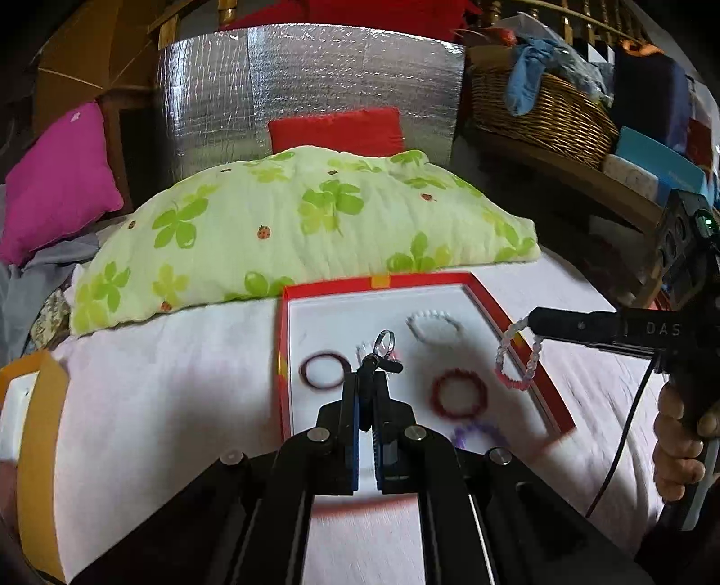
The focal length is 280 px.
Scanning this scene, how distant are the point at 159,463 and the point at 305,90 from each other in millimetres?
944

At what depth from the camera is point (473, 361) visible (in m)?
0.29

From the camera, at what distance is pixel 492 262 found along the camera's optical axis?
1.530 ft

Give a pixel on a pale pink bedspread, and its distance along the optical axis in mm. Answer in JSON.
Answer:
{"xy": [171, 396], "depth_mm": 234}

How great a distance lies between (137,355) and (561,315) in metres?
0.44

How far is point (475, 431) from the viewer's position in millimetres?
224

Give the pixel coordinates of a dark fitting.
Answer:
[384, 343]

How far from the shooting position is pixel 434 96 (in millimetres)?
699

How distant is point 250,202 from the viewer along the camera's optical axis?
35.1cm

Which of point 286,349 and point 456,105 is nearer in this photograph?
point 286,349

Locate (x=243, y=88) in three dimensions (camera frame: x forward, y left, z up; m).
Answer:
(0.588, 0.357, 0.673)

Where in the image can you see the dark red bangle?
(325, 370)

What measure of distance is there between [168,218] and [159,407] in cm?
26.6

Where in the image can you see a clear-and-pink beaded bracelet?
[518, 360]

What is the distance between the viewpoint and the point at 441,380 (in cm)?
26.8

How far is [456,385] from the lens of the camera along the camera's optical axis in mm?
263

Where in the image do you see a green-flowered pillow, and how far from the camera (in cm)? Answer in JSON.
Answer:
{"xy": [297, 234], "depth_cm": 35.6}

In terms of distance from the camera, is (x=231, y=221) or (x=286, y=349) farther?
(x=231, y=221)

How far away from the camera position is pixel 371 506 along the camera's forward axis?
174 millimetres

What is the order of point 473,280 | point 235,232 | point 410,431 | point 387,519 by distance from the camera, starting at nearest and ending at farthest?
point 410,431 → point 387,519 → point 235,232 → point 473,280

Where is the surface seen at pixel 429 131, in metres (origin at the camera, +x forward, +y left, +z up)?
(0.789, -0.241, 0.610)
